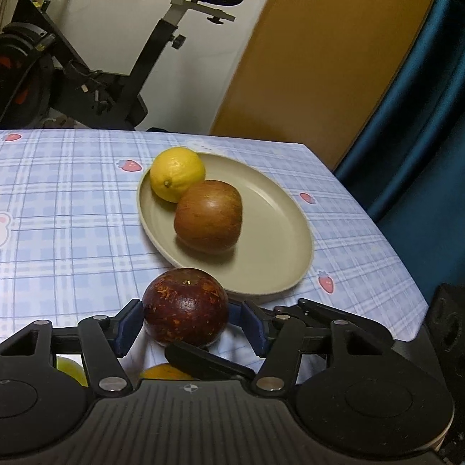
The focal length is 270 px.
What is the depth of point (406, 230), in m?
0.413
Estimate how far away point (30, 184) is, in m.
0.237
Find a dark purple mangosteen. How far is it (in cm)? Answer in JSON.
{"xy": [186, 311], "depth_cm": 14.0}
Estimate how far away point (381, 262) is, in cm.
34.4
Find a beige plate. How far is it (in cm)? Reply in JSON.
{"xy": [272, 229], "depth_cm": 29.3}
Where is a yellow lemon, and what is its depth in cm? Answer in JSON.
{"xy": [177, 174], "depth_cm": 23.5}
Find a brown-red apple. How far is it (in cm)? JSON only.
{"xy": [208, 220], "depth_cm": 20.2}
